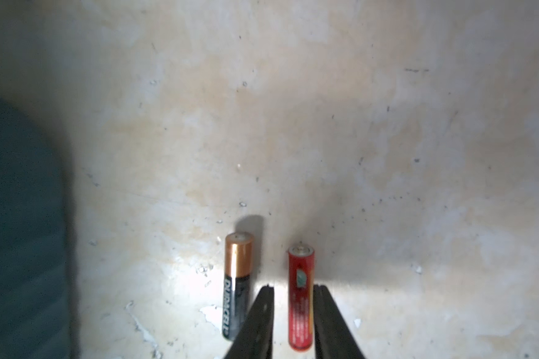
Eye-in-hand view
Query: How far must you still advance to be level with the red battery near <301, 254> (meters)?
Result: Still 0.012 m.
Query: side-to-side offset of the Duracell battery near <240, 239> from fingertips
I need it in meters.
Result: About 0.025 m to the left.
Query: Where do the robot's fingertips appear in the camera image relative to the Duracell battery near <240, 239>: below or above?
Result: In the camera image, the robot's fingertips are below the Duracell battery near <240, 239>.
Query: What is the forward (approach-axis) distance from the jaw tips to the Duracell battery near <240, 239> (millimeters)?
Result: I'd say 14 mm.
